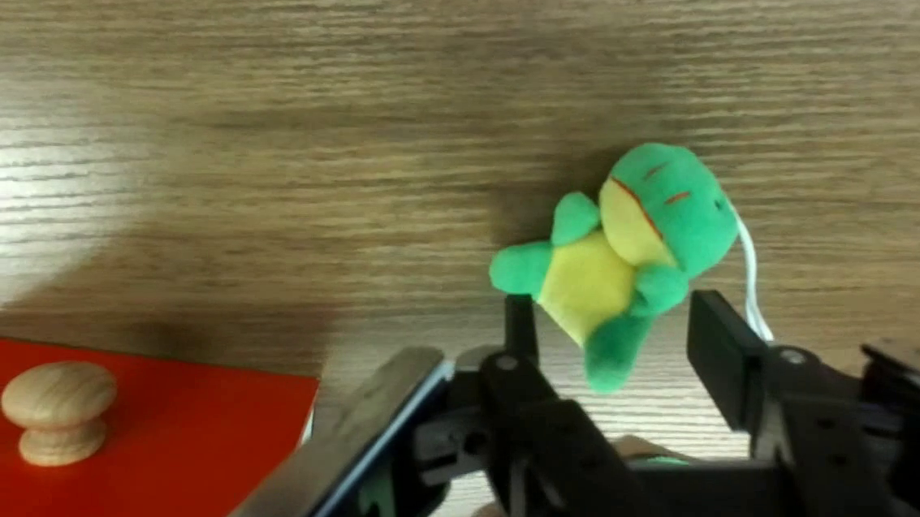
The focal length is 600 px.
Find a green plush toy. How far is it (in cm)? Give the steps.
Location: (607, 274)
Endpoints: (556, 322), (711, 172)
Size in pixels = sqrt((711 - 556)**2 + (322 - 172)**2) = 216 px
True size ~ 5.7 cm
Depth = focal length * true size / size in pixels = 600 * 5.7 / 216 = 15.8 cm
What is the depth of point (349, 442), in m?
0.097
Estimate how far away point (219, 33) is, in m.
0.160
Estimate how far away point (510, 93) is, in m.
0.170
